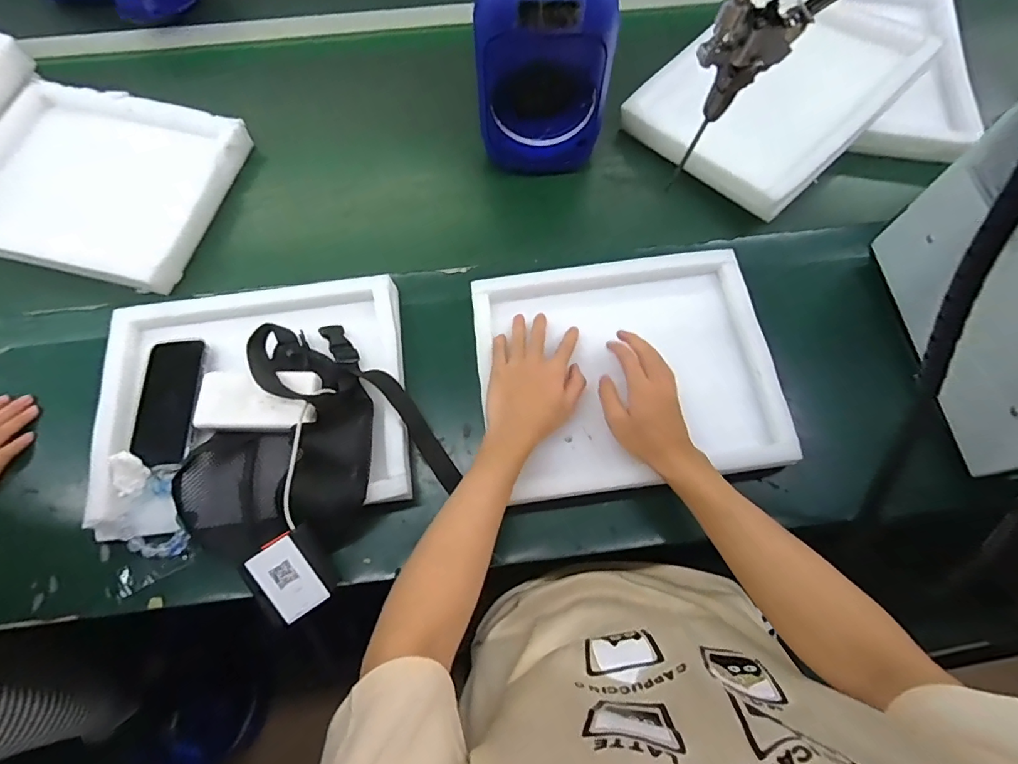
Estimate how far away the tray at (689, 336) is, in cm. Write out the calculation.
Edges: (482, 399), (773, 357)
Real size ≈ 36.9 cm
Apparent size = √((773 - 482)² + (399 - 357)²) = 294 px
Focal length ≈ 500 px
Distance from the camera = focal length · real size / apparent size = 500 · 36.9 / 294 = 62.8 cm
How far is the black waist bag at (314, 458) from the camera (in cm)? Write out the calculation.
Edges: (173, 478), (461, 478)
Real size ≈ 33.0 cm
Apparent size = 461 - 173 = 288 px
Distance from the camera = focal length · real size / apparent size = 500 · 33.0 / 288 = 57.3 cm
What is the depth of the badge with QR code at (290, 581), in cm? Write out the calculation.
Edges: (271, 540), (316, 608)
Real size ≈ 8.4 cm
Apparent size = √((316 - 271)² + (608 - 540)²) = 82 px
Distance from the camera = focal length · real size / apparent size = 500 · 8.4 / 82 = 51.2 cm
